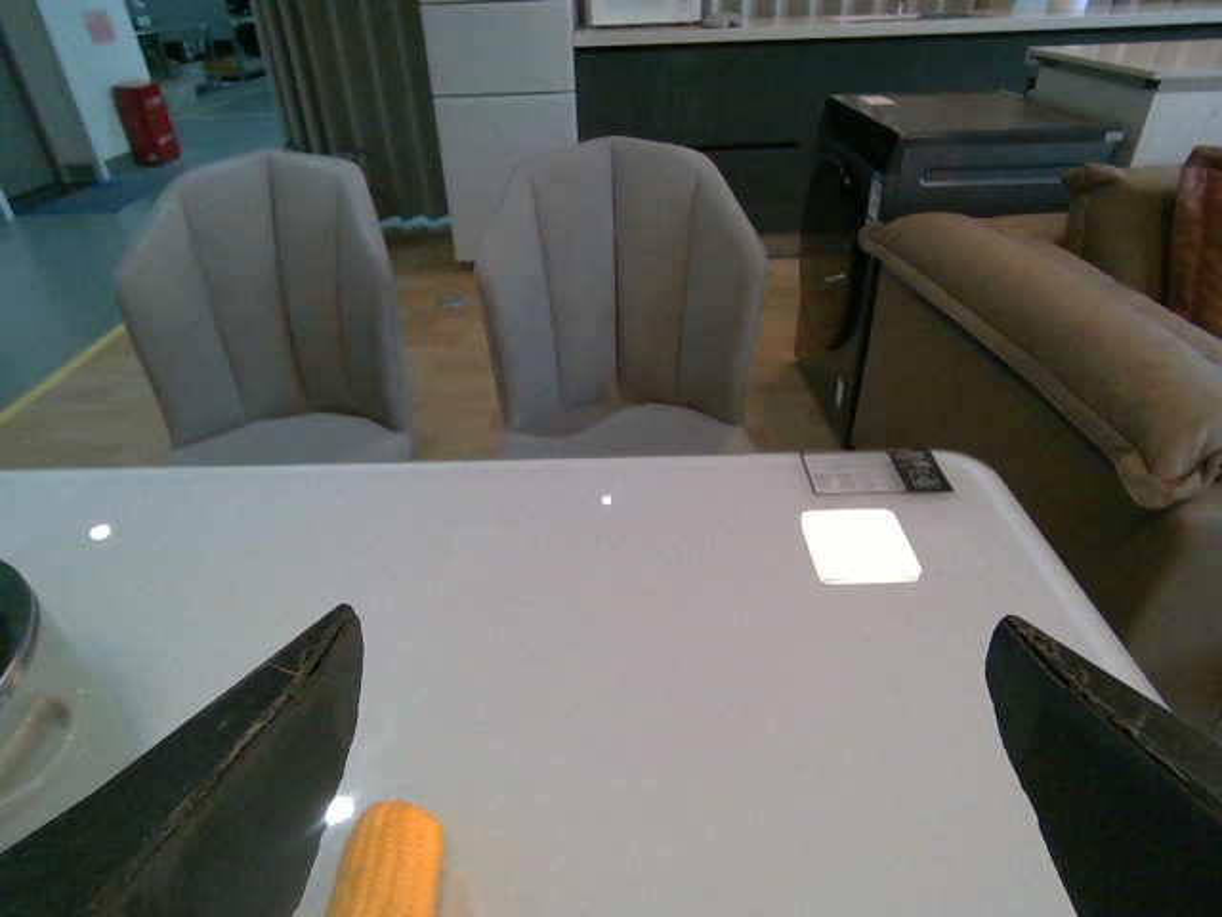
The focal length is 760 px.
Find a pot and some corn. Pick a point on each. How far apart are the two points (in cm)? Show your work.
Pot: pixel (25, 690), depth ≈ 37.8 cm
Corn: pixel (390, 854), depth ≈ 37.9 cm
Gap in the image plane ≈ 20.1 cm
Depth gap = 37.9 - 37.8 = 0.1 cm
Straight-line distance = sqrt(gap in the image plane^2 + depth gap^2) = sqrt(20.1^2 + 0.1^2) = 20.1 cm
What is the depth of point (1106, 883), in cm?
7.9
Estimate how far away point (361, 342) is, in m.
1.229
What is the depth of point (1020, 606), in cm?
61.5
